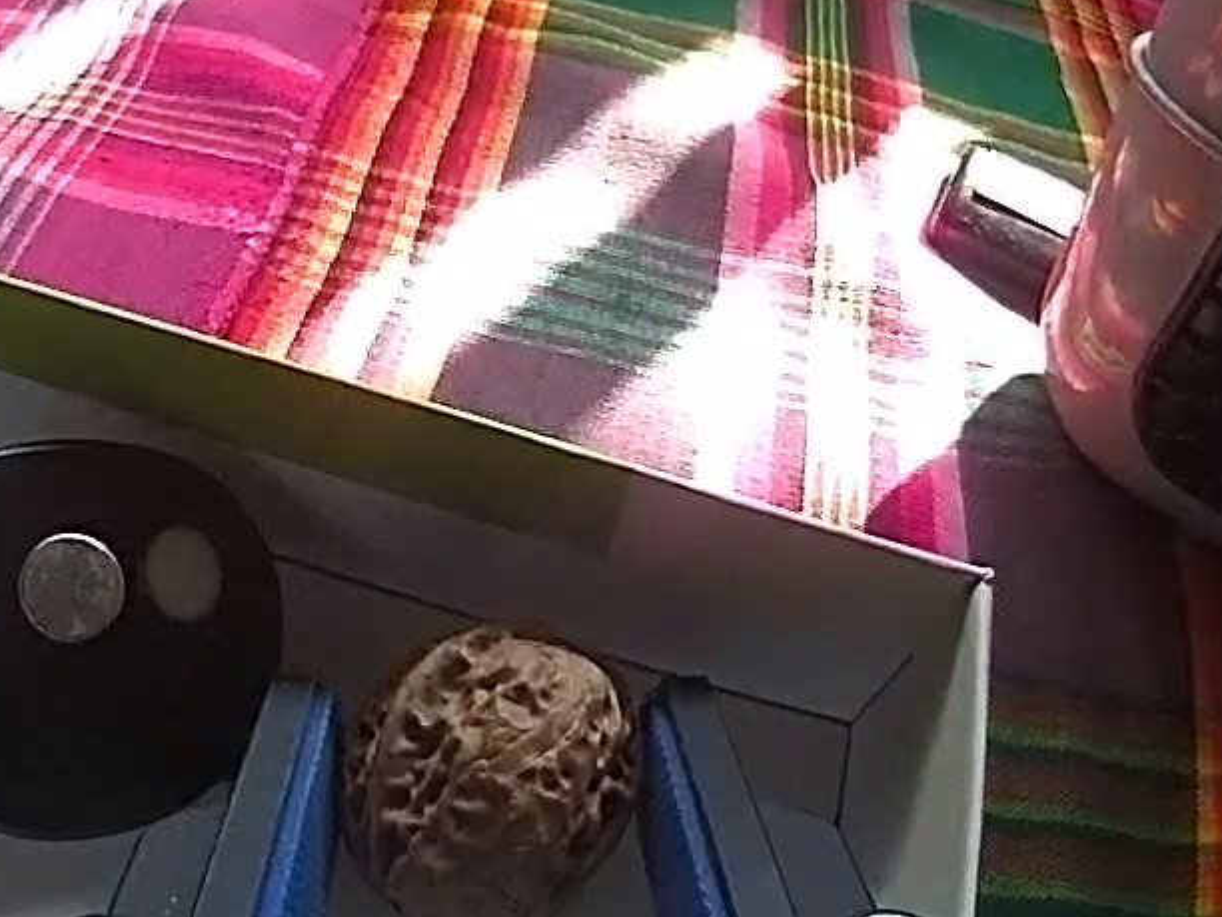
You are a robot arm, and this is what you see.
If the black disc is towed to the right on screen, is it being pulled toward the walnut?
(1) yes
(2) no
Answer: 1
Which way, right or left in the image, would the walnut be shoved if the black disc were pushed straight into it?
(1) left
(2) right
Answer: 2
